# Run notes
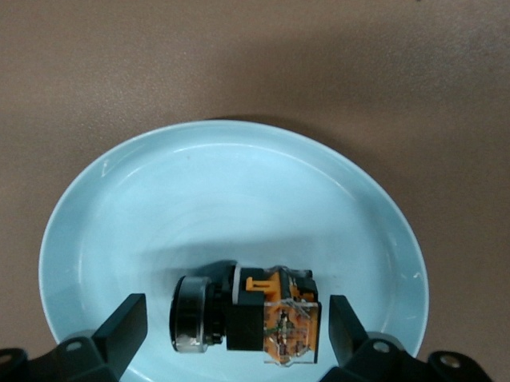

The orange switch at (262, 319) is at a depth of 5.2 inches.
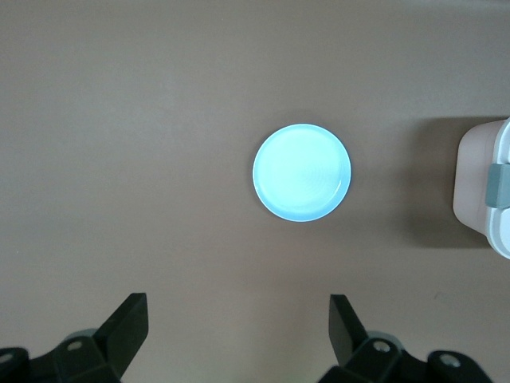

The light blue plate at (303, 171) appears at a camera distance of 23.6 inches.
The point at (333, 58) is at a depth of 22.5 inches.
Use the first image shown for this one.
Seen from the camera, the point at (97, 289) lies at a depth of 6.5 inches.
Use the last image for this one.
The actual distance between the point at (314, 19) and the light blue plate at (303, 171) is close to 10.9 inches.
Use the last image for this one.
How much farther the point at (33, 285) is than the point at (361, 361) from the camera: 21.9 inches.
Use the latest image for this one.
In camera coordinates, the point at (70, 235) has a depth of 25.0 inches.
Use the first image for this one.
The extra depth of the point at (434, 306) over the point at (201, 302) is 1.0 inches.
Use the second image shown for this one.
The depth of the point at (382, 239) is 24.6 inches.
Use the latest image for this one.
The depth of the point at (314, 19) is 22.1 inches.
